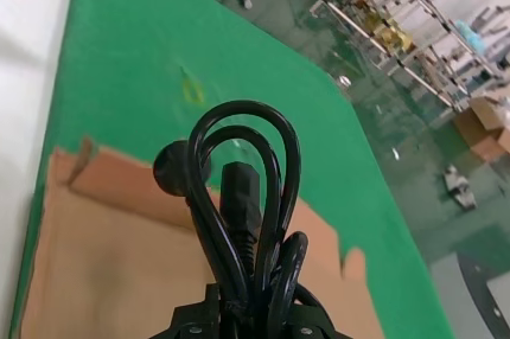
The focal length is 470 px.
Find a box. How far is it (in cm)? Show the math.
Location: (489, 139)
Edge pixels: (468, 109), (502, 154)
Size in the image = sqrt((502 - 468)^2 + (154 - 109)^2) = 56 px
Actual size ≈ 59.8 cm
Depth = focal length * actual size / size in the image = 470 * 59.8 / 56 = 501.9 cm
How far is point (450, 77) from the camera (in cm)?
518.6
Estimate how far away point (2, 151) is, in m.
0.365
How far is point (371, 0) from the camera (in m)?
4.611
